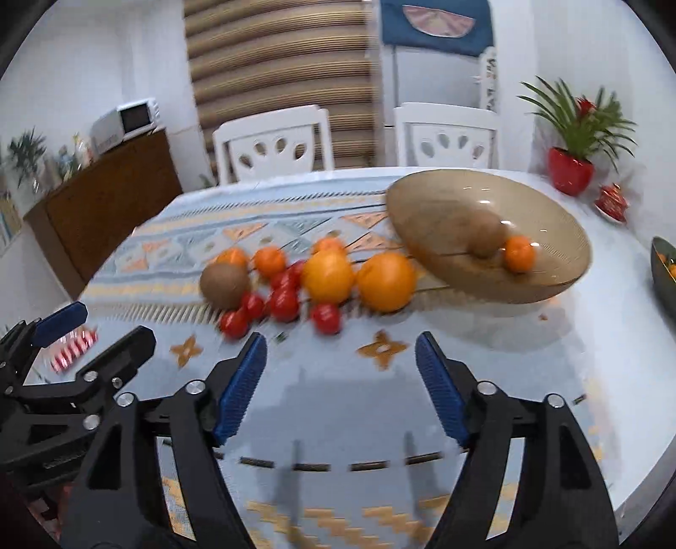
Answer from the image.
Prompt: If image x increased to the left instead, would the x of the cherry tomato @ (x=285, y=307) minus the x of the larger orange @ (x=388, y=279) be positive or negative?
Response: positive

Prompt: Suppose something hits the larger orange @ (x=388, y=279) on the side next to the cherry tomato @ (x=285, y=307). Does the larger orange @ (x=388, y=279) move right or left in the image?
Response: right

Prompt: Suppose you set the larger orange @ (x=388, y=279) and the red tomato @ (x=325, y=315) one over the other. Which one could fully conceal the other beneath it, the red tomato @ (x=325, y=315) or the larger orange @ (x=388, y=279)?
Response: the larger orange

